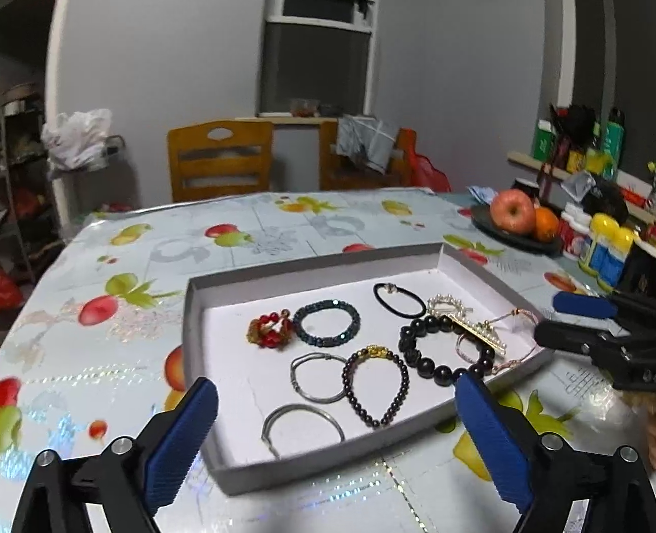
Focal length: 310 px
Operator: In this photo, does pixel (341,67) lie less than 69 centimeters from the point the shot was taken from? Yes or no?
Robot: No.
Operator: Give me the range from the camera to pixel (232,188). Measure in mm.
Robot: 1190 millimeters.
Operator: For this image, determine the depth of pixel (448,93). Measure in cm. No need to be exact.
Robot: Somewhere near 131 centimeters.
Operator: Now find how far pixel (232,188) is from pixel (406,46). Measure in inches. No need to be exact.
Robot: Roughly 43 inches in a straight line.
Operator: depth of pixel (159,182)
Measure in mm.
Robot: Depth: 1184 millimeters.
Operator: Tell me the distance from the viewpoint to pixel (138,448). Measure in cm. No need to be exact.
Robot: Looks like 6 centimeters.
